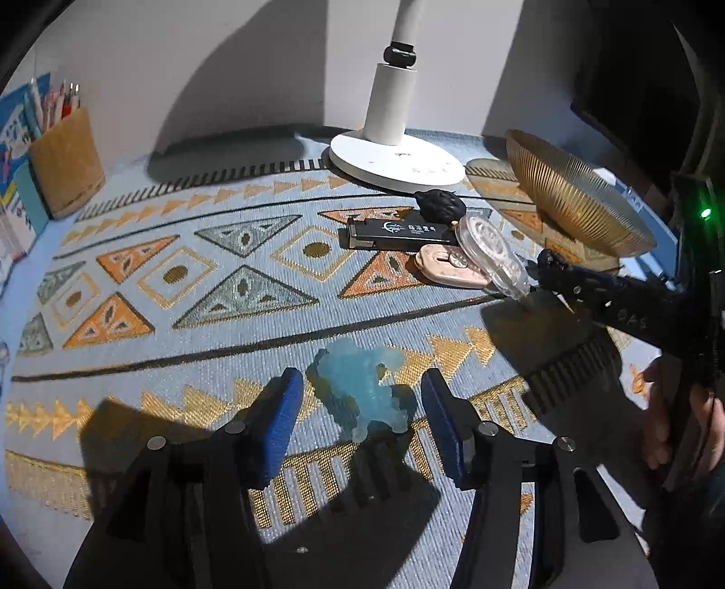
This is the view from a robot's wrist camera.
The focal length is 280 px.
The range offset of the surface at (303, 97) beyond the surface at (573, 419) is 0.15 meters.
The distance from the camera to the pale blue figurine near (358, 390) is 0.13 meters.
Looking through the camera, the surface at (239, 340) is about 0.14 meters away.
Relative to the surface at (499, 434), the surface at (190, 161) is further back by 0.19 meters.
